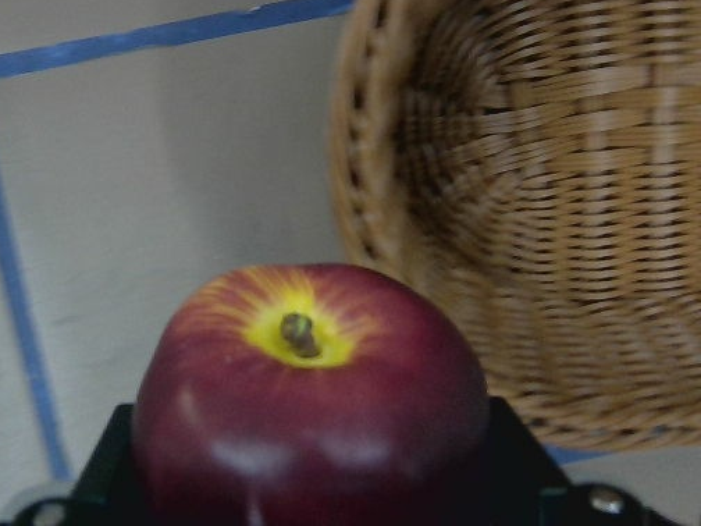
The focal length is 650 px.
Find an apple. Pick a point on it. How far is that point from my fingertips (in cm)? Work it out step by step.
Where the fingertips would meet: at (306, 425), depth: about 16.0 cm
Apple: at (309, 394), depth: about 11.2 cm
Forward = object depth - fingertip depth = 11.2 - 16.0 = -4.8 cm
Right of the fingertips: about -0.3 cm
Down from the fingertips: about -2.3 cm
Straight-line distance = sqrt(forward^2 + right^2 + down^2) = sqrt((-4.8)^2 + (-0.3)^2 + (-2.3)^2) = 5.3 cm
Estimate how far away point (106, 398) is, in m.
0.313
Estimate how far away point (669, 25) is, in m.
0.271
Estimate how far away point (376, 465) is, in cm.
10.7
